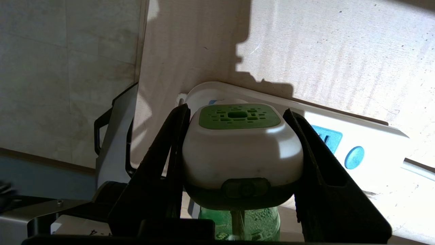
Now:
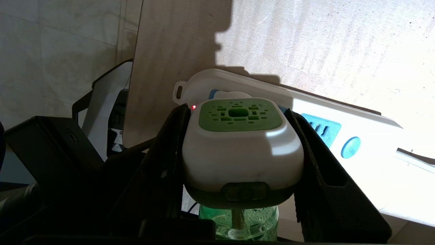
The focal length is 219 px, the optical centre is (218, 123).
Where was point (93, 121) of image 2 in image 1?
[113, 137]
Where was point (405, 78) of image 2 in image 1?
[403, 99]
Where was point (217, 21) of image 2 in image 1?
[211, 53]
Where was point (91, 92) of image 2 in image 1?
[112, 109]
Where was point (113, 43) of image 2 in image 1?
[132, 62]
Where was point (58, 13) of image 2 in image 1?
[84, 37]
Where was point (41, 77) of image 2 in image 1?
[68, 96]
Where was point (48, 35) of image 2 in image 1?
[74, 57]
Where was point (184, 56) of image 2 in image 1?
[183, 85]
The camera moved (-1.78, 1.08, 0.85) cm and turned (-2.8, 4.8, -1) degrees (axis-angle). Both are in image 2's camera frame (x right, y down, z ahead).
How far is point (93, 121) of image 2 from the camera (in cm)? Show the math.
Match in image 1: (113, 137)
Lens distortion: small
Corrected for the turn = (113, 137) rotated by (2.8, -4.8, 1) degrees = (89, 125)
Parallax in x = 89 - 93 = -4 px, too small to triangulate
Depth by eye ≈ 81.9 cm
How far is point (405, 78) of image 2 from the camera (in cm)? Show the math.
Match in image 1: (403, 99)
Lens distortion: small
Corrected for the turn = (403, 99) rotated by (2.8, -4.8, 1) degrees = (375, 93)
Parallax in x = 375 - 405 = -30 px
Pixels from centre = 375 - 218 = 157 px
Depth = (focal length * move right - pixels from centre * move ahead) / parallax = (219 * (-1.78) - 157 * 0.85) / (-30) = (-389.82 - 133.45) / (-30) = -523.27 / (-30) = 17.4 cm
